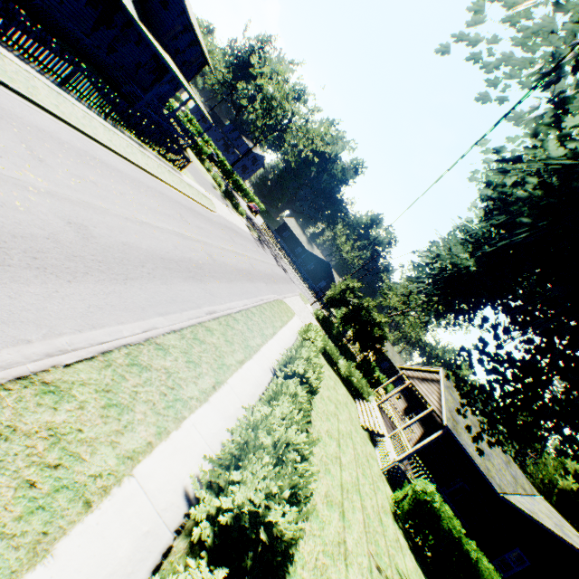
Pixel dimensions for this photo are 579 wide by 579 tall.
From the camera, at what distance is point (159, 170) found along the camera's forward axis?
17234 millimetres

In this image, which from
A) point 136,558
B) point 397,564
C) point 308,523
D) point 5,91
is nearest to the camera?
point 136,558

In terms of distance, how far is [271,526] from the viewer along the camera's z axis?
448cm

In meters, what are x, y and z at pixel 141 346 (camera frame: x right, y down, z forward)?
(-3.18, 1.22, 6.22)

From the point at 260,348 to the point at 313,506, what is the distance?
739 cm

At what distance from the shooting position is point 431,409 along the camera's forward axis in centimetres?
1827

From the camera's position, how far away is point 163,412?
5.56m

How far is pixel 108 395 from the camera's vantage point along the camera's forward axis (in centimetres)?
479

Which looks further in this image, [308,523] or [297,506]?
[308,523]

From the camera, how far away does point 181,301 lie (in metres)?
9.28

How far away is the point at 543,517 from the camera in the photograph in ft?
51.1

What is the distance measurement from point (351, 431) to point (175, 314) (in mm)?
12823

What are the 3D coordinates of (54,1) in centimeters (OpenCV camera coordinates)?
(-1320, -1620, 1628)

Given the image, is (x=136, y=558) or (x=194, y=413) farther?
(x=194, y=413)

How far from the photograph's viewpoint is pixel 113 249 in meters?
7.90

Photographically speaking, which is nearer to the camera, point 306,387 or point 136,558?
point 136,558

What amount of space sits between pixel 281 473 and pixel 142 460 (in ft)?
7.86

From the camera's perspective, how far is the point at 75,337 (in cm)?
511

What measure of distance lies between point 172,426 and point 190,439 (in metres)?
0.48

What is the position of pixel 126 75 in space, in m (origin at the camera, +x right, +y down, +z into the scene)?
(-13.64, -17.88, 24.19)

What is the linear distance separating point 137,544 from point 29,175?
799cm

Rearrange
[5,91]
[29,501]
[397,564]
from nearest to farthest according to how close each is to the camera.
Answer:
[29,501] → [5,91] → [397,564]

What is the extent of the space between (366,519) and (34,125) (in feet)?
55.7
